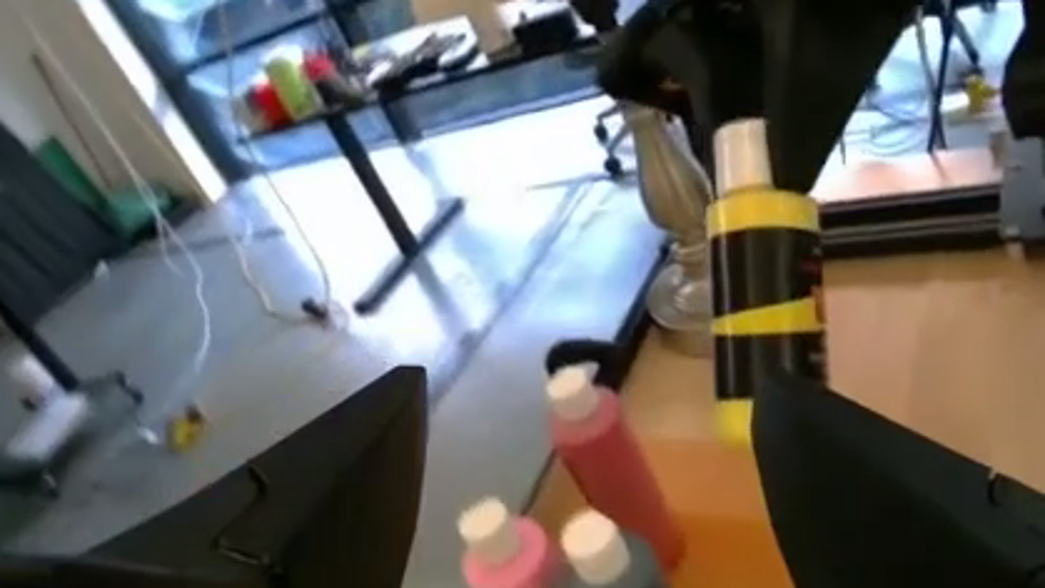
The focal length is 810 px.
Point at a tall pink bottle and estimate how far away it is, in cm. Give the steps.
Location: (592, 437)
Edge pixels: (580, 486), (641, 457)
Size in pixels = sqrt((641 - 580)**2 + (486 - 457)**2) = 68 px
True size ~ 4.2 cm
Distance from the camera = focal length * true size / size in pixels = 810 * 4.2 / 68 = 50.0 cm
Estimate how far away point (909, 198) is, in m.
0.760
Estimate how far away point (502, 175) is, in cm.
366.5
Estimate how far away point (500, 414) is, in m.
2.223
